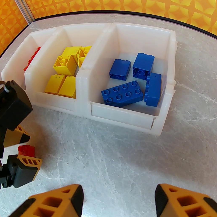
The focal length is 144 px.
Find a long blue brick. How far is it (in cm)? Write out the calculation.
Location: (122, 93)
Opposite edges: (103, 101), (141, 90)
Size in pixels = √((141 − 103)² + (101 − 90)²) = 40 px
Real size ≈ 6.3 cm
Depth = focal length × real size ÷ size in pixels = 144 × 6.3 ÷ 40 = 22.7 cm
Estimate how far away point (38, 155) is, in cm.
23.6
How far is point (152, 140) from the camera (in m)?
0.220
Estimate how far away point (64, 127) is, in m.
0.249
